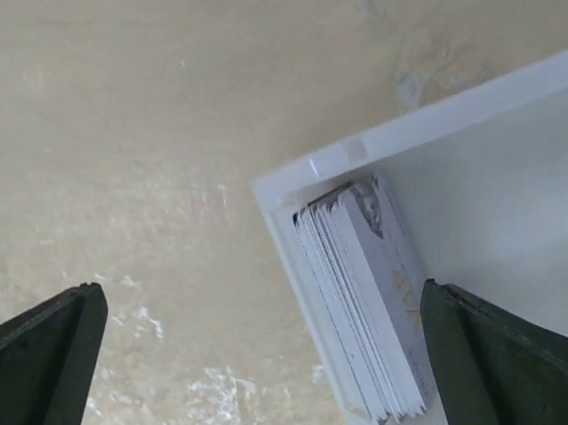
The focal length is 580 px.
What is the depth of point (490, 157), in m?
0.25
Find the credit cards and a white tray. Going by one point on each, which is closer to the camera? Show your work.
Credit cards: pixel (368, 297), depth ≈ 21.5 cm
White tray: pixel (522, 84), depth ≈ 24.5 cm
Compare the depths: 21.5 < 24.5
Closer to the camera: credit cards
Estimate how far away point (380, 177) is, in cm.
25.9
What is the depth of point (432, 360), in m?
0.14
